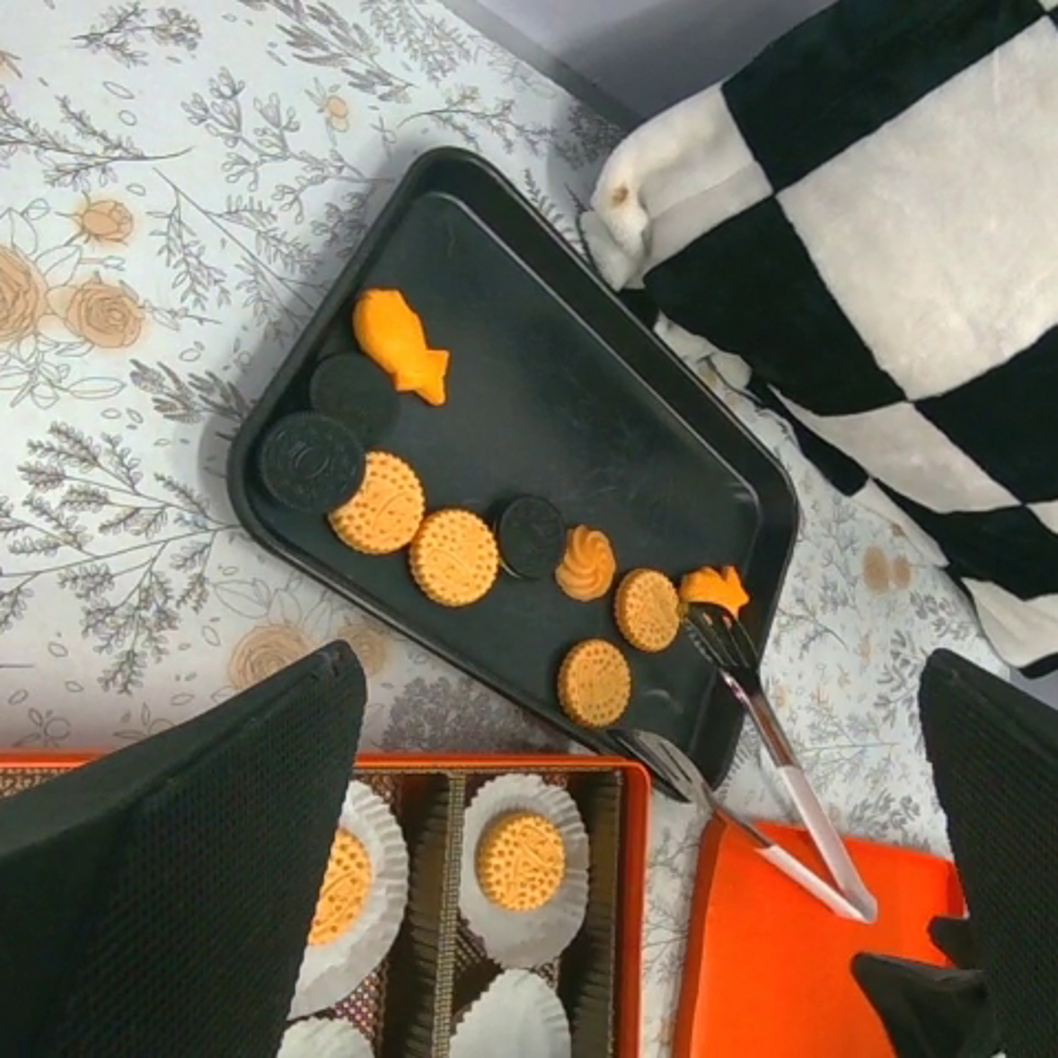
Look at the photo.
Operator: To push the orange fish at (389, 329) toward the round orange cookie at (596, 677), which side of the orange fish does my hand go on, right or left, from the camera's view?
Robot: left
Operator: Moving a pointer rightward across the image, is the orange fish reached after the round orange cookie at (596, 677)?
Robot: no
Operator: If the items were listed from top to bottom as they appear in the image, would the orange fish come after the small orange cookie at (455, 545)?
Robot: no
